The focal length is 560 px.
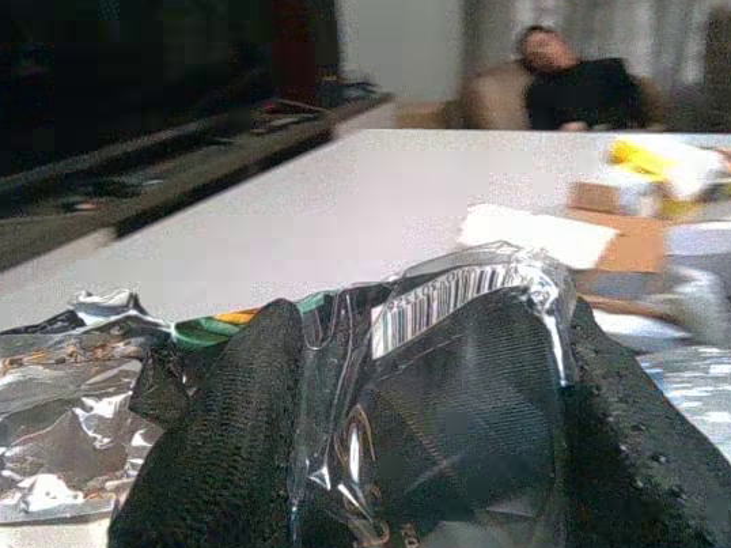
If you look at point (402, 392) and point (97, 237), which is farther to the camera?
point (97, 237)

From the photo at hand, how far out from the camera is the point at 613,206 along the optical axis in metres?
0.530

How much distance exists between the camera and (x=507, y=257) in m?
0.085

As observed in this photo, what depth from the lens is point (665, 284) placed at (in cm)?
36.1

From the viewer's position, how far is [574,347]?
7.6 centimetres

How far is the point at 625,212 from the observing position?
21.13 inches

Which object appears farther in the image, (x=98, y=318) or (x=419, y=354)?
(x=98, y=318)

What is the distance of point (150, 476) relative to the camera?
62 millimetres

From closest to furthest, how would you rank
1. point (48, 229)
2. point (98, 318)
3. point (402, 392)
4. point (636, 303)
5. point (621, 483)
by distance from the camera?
point (621, 483), point (402, 392), point (98, 318), point (636, 303), point (48, 229)

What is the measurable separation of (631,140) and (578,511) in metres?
0.589

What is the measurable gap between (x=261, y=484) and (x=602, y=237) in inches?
16.31

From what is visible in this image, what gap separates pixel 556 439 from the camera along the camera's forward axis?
0.074 m

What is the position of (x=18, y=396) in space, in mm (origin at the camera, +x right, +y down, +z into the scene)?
(-64, 22, 100)

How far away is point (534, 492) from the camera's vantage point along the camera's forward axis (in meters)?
0.074

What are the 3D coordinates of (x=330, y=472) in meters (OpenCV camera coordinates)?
(-0.005, 0.029, 0.081)

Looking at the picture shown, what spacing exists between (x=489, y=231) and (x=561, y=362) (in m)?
0.388

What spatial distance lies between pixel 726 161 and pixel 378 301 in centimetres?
62.6
